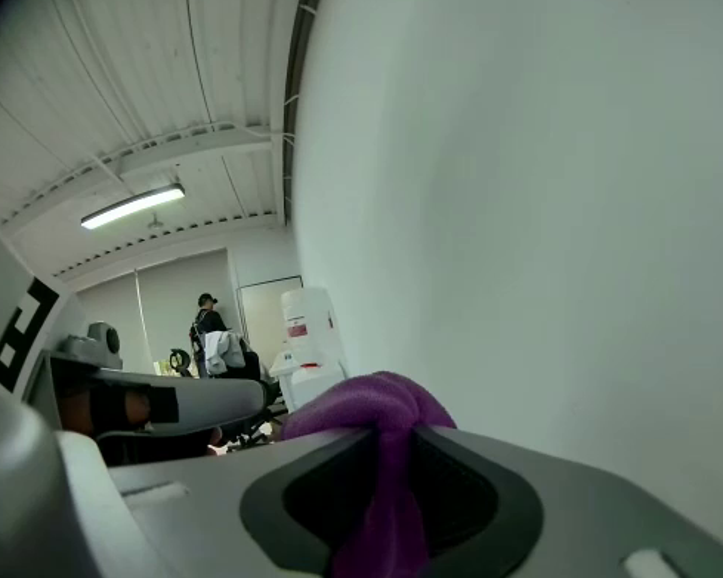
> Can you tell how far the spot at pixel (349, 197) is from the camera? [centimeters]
63.6
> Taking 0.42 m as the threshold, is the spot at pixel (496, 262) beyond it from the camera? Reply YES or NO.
NO
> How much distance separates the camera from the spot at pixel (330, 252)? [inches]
40.2
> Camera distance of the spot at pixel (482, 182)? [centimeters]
20.4
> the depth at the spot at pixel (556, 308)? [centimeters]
14.5
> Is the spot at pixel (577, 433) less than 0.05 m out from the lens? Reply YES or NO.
NO
